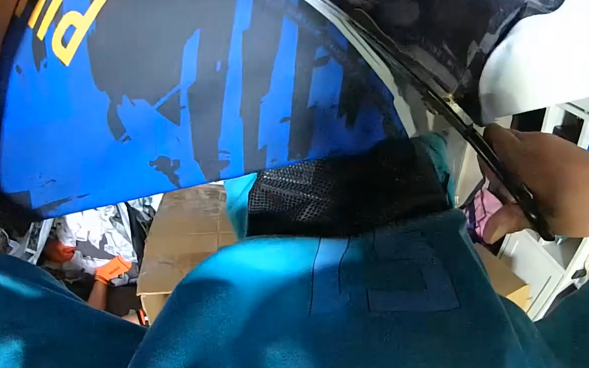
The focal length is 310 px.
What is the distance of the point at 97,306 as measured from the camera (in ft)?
2.97

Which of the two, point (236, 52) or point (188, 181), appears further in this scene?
point (188, 181)

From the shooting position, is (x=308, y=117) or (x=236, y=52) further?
(x=308, y=117)

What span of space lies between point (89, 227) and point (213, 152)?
1.18 m

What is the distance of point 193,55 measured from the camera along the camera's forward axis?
144mm

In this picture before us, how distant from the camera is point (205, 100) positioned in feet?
0.53

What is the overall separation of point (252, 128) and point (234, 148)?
17 millimetres

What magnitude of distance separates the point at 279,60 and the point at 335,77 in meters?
0.04

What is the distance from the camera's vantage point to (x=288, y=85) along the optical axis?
165 mm

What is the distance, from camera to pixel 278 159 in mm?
198

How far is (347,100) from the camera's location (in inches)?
7.06

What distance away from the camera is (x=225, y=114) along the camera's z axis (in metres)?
0.17

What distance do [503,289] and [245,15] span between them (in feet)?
3.97

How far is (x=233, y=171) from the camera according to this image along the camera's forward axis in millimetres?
196

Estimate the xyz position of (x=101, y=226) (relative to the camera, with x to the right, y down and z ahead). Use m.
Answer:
(-0.765, 0.181, 1.042)

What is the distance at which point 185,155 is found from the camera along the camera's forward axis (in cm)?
18.3

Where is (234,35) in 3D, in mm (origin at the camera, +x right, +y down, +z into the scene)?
(-31, -75, 143)

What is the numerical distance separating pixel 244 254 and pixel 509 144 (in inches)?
9.00

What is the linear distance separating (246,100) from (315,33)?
2.09 inches

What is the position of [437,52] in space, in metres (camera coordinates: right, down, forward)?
(0.074, -0.068, 0.137)
